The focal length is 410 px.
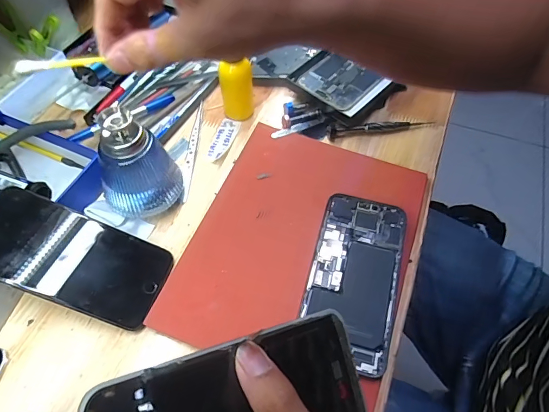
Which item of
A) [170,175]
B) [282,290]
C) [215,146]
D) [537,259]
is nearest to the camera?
[282,290]

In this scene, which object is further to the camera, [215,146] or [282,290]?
[215,146]

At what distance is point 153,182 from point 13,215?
0.118 metres

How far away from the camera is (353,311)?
340mm

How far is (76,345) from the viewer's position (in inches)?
13.45

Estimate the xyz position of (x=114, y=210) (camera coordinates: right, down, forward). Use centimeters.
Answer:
(-15.3, 0.4, 39.1)

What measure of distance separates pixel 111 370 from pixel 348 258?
0.217 m

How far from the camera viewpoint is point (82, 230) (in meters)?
0.355

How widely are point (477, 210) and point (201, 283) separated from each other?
2.660 ft

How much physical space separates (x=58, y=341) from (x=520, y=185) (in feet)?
4.292

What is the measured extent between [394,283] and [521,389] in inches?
5.11

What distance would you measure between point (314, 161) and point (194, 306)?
193 millimetres

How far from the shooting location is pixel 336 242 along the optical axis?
377 millimetres

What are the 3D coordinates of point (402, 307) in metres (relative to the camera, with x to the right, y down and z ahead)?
(0.111, 0.088, 0.353)

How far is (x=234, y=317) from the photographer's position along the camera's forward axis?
1.132 feet

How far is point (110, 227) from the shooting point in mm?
365

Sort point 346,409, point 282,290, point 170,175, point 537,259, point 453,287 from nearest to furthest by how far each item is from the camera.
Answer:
point 346,409 → point 282,290 → point 170,175 → point 453,287 → point 537,259

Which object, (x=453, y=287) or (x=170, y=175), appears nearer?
(x=170, y=175)

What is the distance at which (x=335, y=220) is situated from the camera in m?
0.389

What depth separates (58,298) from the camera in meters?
0.327

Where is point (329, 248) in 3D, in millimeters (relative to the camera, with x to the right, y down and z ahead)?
(50, 39, 373)

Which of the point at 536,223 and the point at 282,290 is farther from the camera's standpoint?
the point at 536,223

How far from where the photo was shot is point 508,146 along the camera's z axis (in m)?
1.281
